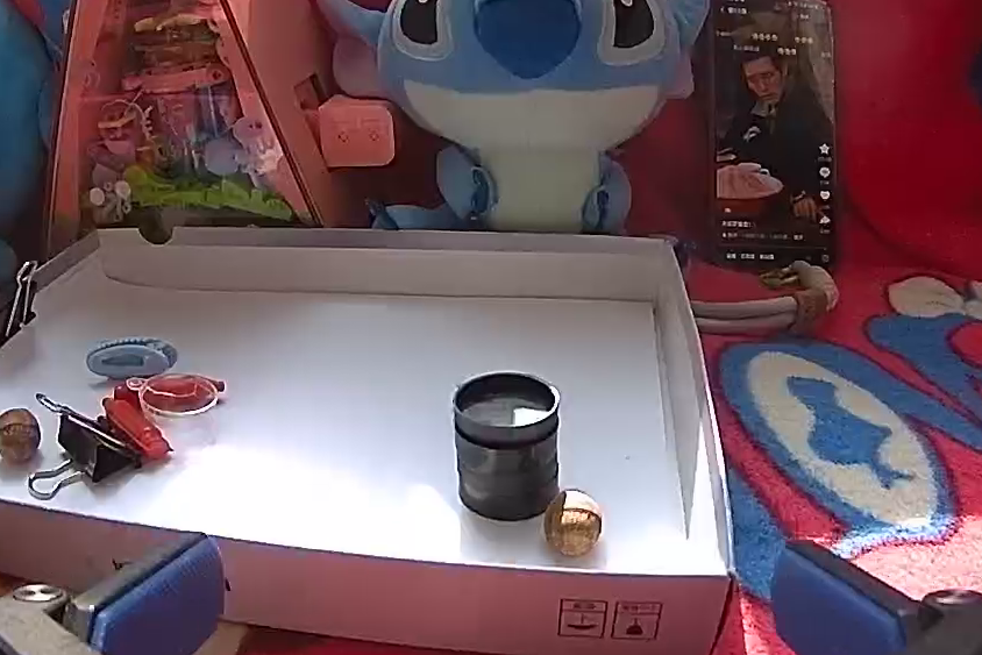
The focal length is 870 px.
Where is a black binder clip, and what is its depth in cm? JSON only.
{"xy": [89, 453], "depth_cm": 28.3}
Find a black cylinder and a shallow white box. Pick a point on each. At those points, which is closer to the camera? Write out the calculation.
Black cylinder: pixel (505, 443), depth: about 26.6 cm
Shallow white box: pixel (400, 600), depth: about 21.9 cm
Comparison: 21.9 < 26.6
Closer to the camera: shallow white box
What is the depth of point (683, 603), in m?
0.21
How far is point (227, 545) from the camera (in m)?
0.22
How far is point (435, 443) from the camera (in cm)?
31.6
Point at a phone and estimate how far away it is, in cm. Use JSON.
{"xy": [778, 127], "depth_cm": 46.7}
